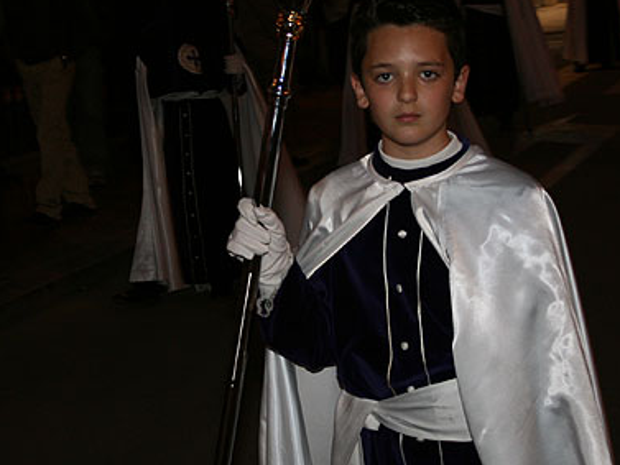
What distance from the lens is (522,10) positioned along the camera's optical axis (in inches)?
516

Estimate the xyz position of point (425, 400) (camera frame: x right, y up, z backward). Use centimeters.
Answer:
(24, -35, -279)

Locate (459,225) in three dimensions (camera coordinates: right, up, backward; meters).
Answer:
(0.31, 0.01, -2.76)

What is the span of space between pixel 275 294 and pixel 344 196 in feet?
0.85

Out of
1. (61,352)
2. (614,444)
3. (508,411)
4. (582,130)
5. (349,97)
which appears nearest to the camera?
(508,411)

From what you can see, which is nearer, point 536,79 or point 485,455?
point 485,455

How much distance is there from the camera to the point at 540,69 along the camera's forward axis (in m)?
13.3

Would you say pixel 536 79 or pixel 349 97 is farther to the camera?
pixel 536 79

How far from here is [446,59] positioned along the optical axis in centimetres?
281

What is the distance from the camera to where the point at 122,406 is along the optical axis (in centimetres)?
590

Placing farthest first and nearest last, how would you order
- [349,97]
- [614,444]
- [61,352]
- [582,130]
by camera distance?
1. [582,130]
2. [349,97]
3. [61,352]
4. [614,444]

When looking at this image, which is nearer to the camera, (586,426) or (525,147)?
(586,426)

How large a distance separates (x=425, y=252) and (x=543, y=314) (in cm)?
27

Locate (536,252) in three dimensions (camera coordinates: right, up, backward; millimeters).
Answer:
(463, -40, -2757)

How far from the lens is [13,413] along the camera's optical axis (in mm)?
5909

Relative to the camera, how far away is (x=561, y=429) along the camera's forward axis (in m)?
2.81

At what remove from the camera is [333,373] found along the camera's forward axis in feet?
10.0

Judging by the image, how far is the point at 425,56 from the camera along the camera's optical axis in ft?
9.09

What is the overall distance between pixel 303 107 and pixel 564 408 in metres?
13.5

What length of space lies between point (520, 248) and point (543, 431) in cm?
39

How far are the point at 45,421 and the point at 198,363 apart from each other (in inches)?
36.1

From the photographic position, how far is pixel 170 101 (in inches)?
305

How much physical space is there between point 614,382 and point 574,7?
13.9 meters
